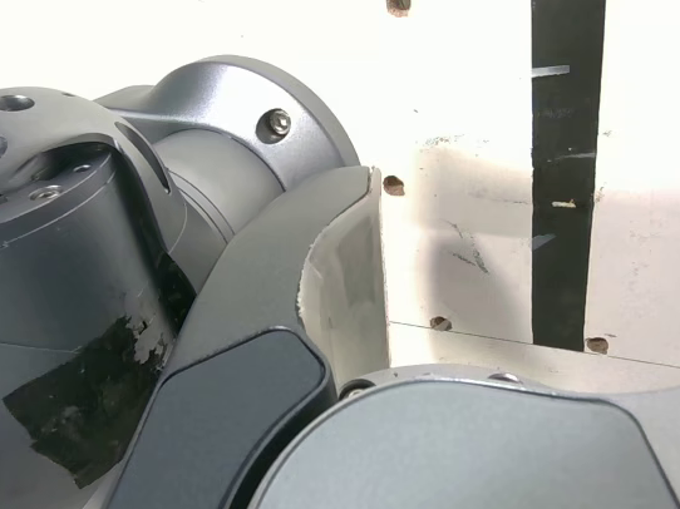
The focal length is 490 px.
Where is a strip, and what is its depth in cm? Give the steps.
Position in the image: (567, 143)
Endpoints: (532, 140), (597, 144)
Span in pixels = √((597 − 532)² + (144 − 140)²) = 65 px
Real span ≈ 2.1 cm
Distance from the camera = focal length × real span ÷ span in pixels = 490 × 2.1 ÷ 65 = 15.8 cm
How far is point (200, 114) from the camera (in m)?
0.185
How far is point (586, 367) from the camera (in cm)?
20.8
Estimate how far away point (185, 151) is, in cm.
17.2
